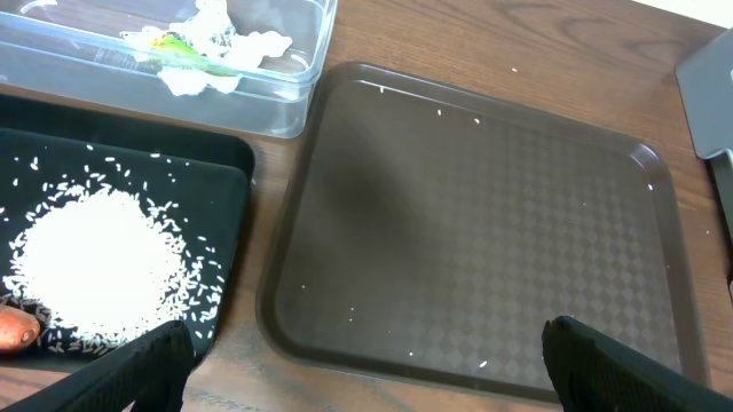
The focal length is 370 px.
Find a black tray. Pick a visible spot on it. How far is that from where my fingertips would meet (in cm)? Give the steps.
Where the fingertips would meet: pixel (365, 338), depth: about 9.5 cm
Black tray: pixel (482, 219), depth: about 36.7 cm
Ahead = object depth - fingertip depth = 36.7 - 9.5 = 27.2 cm
Right of the fingertips: about 11.3 cm
Down from the fingertips: about -2.1 cm
Total distance = sqrt(ahead^2 + right^2 + down^2) = sqrt(27.2^2 + 11.3^2 + (-2.1)^2) = 29.5 cm
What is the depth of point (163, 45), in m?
0.260
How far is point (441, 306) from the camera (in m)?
0.328
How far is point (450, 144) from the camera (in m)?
0.394
